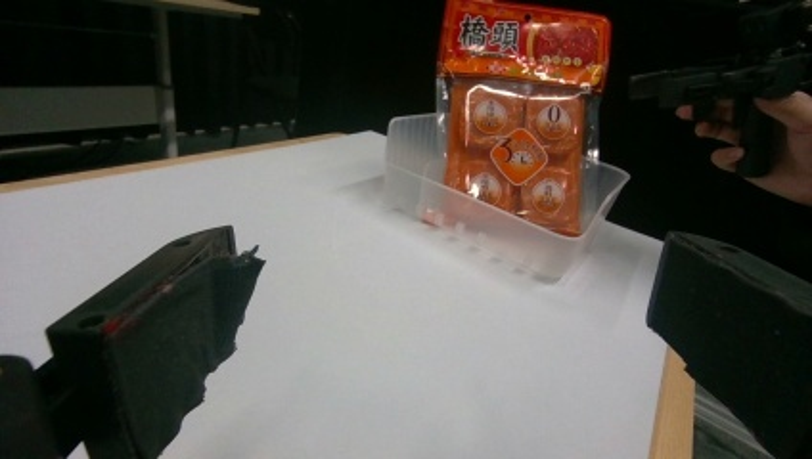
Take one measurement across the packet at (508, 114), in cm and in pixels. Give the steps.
Real size ≈ 17.0 cm
Endpoints: (436, 106), (596, 125)
Size in pixels = √((596 − 436)² + (125 − 106)²) = 161 px
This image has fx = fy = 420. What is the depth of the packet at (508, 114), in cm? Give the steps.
Depth = focal length × real size ÷ size in pixels = 420 × 17.0 ÷ 161 = 44.3 cm
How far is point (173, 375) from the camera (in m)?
0.071
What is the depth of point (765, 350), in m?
0.067
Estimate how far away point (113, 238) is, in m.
0.328
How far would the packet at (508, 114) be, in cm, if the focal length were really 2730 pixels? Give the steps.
Depth = focal length × real size ÷ size in pixels = 2730 × 17.0 ÷ 161 = 288.3 cm
